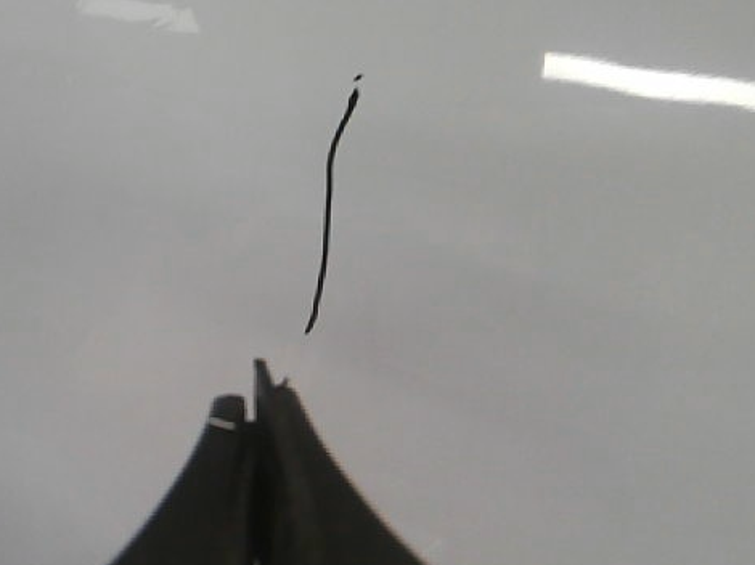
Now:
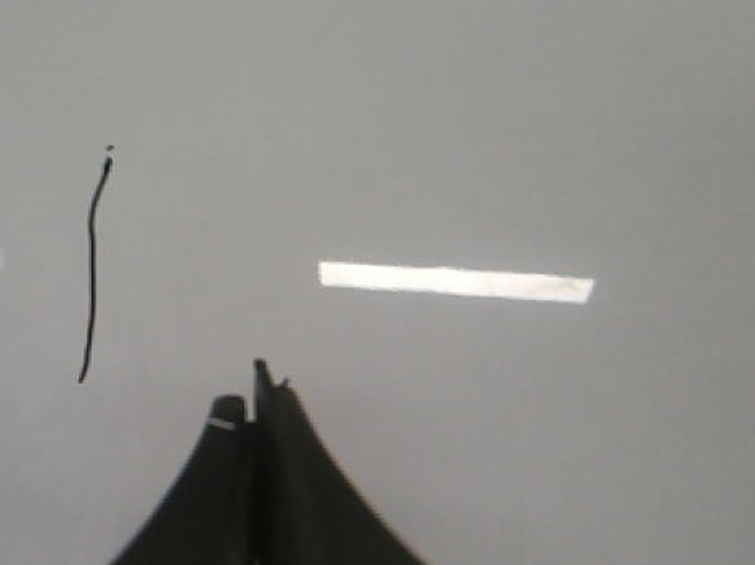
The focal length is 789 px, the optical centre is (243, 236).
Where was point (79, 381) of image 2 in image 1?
[306, 331]
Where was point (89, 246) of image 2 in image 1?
[325, 189]
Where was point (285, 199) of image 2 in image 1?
[565, 167]
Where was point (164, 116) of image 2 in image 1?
[427, 47]
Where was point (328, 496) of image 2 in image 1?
on the gripper
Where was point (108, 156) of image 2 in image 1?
[355, 87]
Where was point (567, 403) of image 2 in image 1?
out of view
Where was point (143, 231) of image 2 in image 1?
[388, 182]
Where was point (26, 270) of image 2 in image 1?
[257, 205]
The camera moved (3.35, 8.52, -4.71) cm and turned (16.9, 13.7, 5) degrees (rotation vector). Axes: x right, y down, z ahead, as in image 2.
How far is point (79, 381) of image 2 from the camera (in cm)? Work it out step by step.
In image 1: (306, 331)
Lens distortion: small
Without the rotation = (306, 331) rotated by (-16.9, -13.7, -5) degrees = (132, 588)
Disparity in y = 588 - 381 = 207 px
Pixels from centre = 588 - 236 = 352 px
Depth = (focal length * move down - pixels from centre * move ahead) / disparity = (789 * 8.52 - 352 * (-4.71)) / 207 = (6722.28 - (-1657.92)) / 207 = 8380.2 / 207 = 40.5 cm
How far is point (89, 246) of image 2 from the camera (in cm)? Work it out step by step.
In image 1: (325, 189)
Lens distortion: small
Without the rotation = (325, 189) rotated by (-16.9, -13.7, -5) degrees = (140, 428)
Disparity in y = 428 - 246 = 182 px
Pixels from centre = 428 - 236 = 192 px
Depth = (focal length * move down - pixels from centre * move ahead) / disparity = (789 * 8.52 - 192 * (-4.71)) / 182 = (6722.28 - (-904.32)) / 182 = 7626.6 / 182 = 41.9 cm
